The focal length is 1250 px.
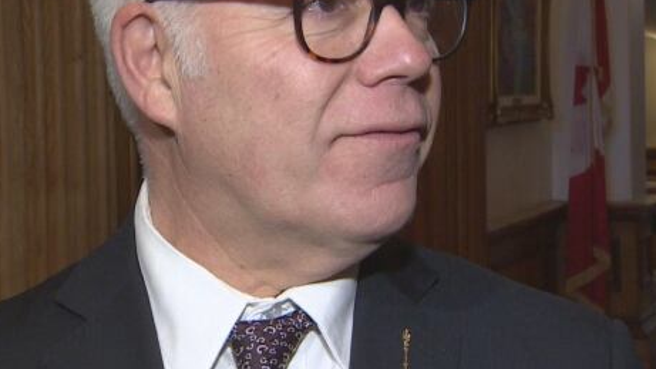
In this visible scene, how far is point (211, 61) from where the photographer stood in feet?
4.43

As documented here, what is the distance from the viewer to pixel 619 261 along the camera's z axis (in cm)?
696

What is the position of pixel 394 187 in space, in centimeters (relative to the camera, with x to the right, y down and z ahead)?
(7, 0, 132)

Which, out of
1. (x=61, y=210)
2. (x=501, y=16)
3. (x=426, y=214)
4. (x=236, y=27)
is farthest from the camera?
(x=501, y=16)

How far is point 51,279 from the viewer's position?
61.8 inches

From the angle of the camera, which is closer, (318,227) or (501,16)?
(318,227)

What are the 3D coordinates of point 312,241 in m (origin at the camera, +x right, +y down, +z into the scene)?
(-0.02, 0.06, 1.37)

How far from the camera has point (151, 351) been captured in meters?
1.43

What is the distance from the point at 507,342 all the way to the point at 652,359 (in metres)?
5.78

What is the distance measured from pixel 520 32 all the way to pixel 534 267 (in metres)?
1.17

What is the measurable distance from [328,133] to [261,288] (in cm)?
24

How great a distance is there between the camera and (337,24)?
130 centimetres

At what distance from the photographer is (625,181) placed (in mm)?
7135

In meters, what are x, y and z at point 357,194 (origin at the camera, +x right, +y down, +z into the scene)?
(0.03, 0.01, 1.31)

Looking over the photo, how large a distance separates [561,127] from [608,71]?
0.45 m

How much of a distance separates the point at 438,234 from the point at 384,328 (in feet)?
9.28

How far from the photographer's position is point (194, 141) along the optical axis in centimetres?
139

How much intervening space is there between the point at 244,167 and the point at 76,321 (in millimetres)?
294

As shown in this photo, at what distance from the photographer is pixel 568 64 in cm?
655

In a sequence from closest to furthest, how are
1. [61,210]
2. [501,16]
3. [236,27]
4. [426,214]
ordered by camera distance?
[236,27], [61,210], [426,214], [501,16]

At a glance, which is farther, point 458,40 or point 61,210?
point 61,210

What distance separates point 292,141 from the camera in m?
1.31

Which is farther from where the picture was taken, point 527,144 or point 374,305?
point 527,144
